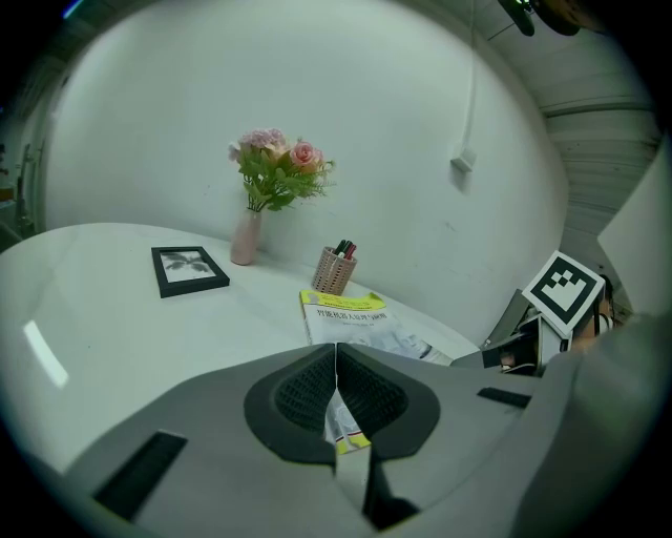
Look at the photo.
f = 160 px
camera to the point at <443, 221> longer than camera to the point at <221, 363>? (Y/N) Y
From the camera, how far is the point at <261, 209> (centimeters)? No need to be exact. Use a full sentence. The range from the camera to the point at <261, 209> is 32 centimeters.
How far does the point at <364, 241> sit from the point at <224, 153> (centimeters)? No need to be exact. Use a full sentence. The distance separating the point at <224, 153> and the point at <364, 241> is roughly 52 centimeters.
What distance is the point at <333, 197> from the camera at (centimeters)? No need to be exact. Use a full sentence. The point at <333, 197> appears at a camera distance of 45 centimeters.
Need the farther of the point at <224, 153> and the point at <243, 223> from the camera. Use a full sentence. Depth comparison of the point at <224, 153> and the point at <243, 223>: the farther is the point at <224, 153>.
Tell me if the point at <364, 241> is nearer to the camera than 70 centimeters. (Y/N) Y
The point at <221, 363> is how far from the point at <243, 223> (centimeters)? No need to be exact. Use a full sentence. Measured point to point, the point at <243, 223> and the point at <221, 363> are 28 centimeters apart.
